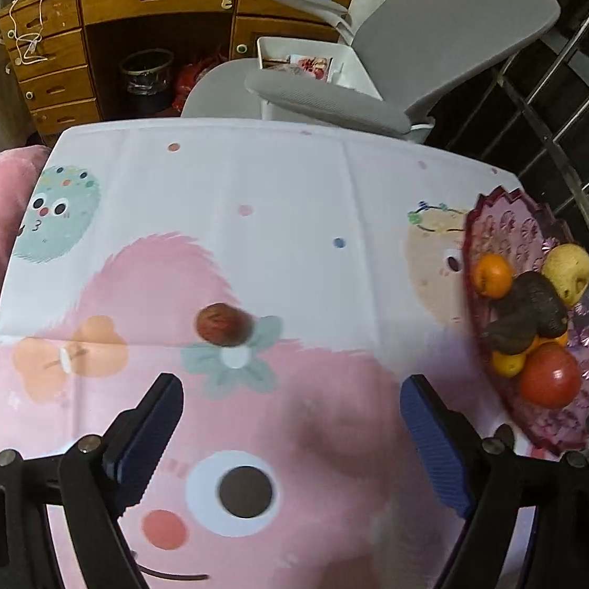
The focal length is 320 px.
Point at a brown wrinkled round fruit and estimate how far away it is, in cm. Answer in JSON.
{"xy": [224, 325], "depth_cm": 22.0}
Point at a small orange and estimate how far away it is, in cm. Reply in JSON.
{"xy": [493, 277], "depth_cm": 24.0}
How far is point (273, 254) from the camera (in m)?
0.274
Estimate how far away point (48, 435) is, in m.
0.184
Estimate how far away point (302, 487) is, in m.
0.208
